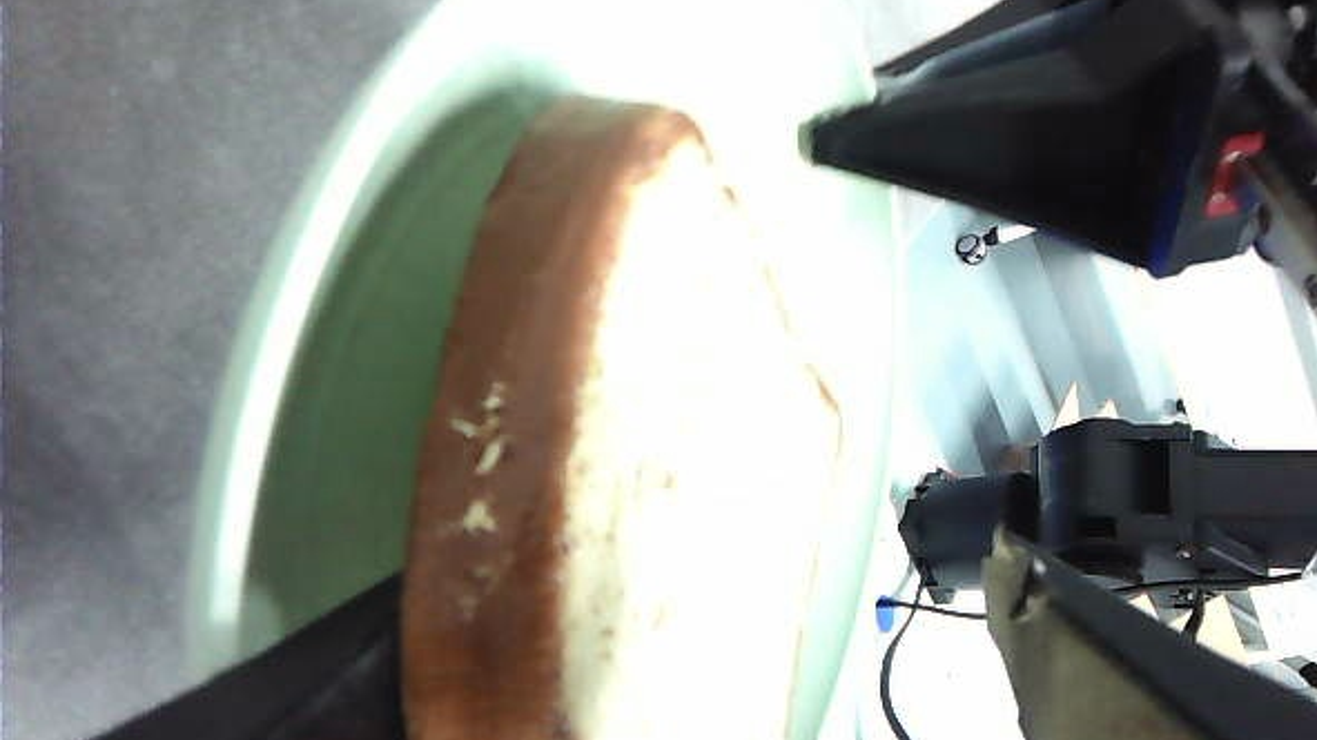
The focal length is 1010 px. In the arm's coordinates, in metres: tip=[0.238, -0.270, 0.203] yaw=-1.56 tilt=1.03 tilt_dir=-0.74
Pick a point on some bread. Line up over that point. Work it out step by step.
Bread: pixel (625, 498)
Spot straight below the gripper: (726, 568)
Offset right in the image ≈ -0.027 m
Offset up in the image ≈ 0.004 m
Image right, in the arm's axes = (cos(yaw), sin(yaw)) = (cos(-1.56), sin(-1.56)) = (0.011, -1.000)
Image up, in the arm's axes = (-sin(yaw), cos(yaw)) = (1.000, 0.011)
Move = offset right * image right + offset up * image up = -0.027 * (0.011, -1.000) + 0.004 * (1.000, 0.011) = (0.004, 0.027) m
Goal = tip + move = (0.238, -0.270) + (0.004, 0.027) = (0.242, -0.243) m
Length of the move = sqrt(0.004^2 + 0.027^2) = 0.027 m
Lined up before the move (within 0.02 m)? 0.027 >= 0.02, so no
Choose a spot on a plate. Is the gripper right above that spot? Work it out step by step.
Plate: pixel (335, 386)
Spot straight below the gripper: (726, 568)
Offset right in the image ≈ -0.055 m
Offset up in the image ≈ 0.014 m
Image right, in the arm's axes = (cos(yaw), sin(yaw)) = (cos(-1.56), sin(-1.56)) = (0.011, -1.000)
Image up, in the arm's axes = (-sin(yaw), cos(yaw)) = (1.000, 0.011)
Move = offset right * image right + offset up * image up = -0.055 * (0.011, -1.000) + 0.014 * (1.000, 0.011) = (0.013, 0.055) m
Goal = tip + move = (0.238, -0.270) + (0.013, 0.055) = (0.251, -0.215) m
Length of the move = sqrt(0.013^2 + 0.055^2) = 0.057 m
Lined up (within 0.02 m)? 0.057 >= 0.02, so no
